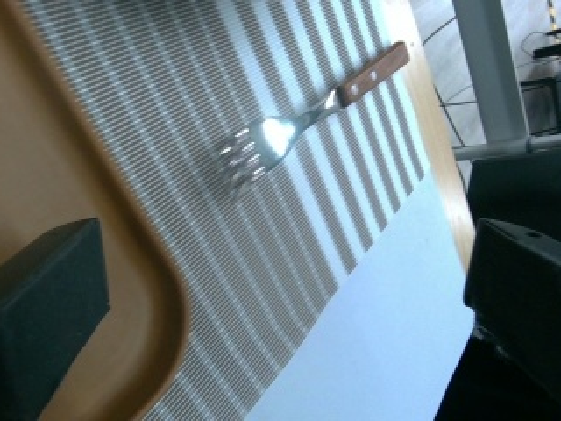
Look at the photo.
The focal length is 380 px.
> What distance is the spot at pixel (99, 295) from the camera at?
Roughly 0.084m.
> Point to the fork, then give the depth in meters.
(291, 132), 0.192m
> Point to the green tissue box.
I can't spot any green tissue box.
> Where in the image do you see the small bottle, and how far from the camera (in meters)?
I'd need a view that shows the small bottle, and this one doesn't.
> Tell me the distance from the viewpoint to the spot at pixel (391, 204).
Roughly 0.272m.
